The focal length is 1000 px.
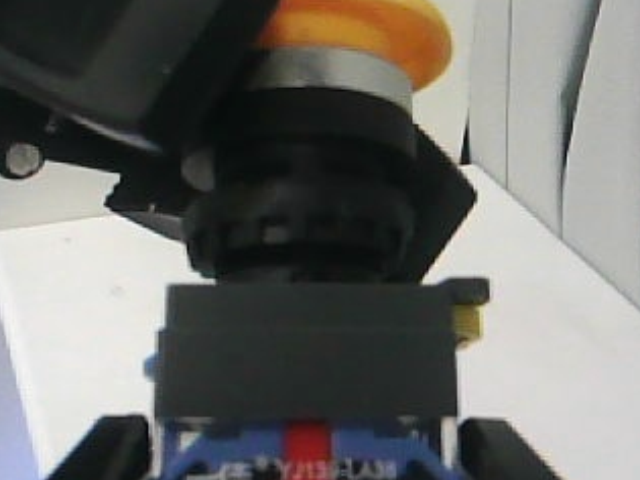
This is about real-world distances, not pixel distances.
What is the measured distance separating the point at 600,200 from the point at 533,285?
88 mm

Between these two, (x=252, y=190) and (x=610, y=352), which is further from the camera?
(x=610, y=352)

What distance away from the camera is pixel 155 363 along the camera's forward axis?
109 millimetres

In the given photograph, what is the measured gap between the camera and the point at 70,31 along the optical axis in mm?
125

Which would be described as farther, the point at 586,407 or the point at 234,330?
the point at 586,407

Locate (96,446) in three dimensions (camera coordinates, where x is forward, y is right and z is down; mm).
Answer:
(102, -23, 21)

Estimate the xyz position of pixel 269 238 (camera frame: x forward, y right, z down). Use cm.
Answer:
(11.0, -0.6, 0.0)

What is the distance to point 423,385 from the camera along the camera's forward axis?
10.0cm

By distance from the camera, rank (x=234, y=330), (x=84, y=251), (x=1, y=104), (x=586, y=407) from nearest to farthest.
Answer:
1. (x=234, y=330)
2. (x=1, y=104)
3. (x=586, y=407)
4. (x=84, y=251)

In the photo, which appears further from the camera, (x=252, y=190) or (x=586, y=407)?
(x=586, y=407)

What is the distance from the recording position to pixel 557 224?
2.929 feet

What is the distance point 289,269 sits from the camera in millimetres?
111

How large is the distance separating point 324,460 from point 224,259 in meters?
0.028

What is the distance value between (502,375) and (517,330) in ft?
0.194

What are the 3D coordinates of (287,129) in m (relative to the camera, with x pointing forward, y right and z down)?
(0.112, -0.004, -0.012)

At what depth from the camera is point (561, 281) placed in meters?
0.843

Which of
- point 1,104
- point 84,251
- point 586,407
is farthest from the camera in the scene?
point 84,251

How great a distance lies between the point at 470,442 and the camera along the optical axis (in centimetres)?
10.7

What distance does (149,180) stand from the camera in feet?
0.654

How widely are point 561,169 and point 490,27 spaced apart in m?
0.147

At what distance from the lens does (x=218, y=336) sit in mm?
102

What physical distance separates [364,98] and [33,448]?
594 mm

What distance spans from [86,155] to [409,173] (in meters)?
0.090
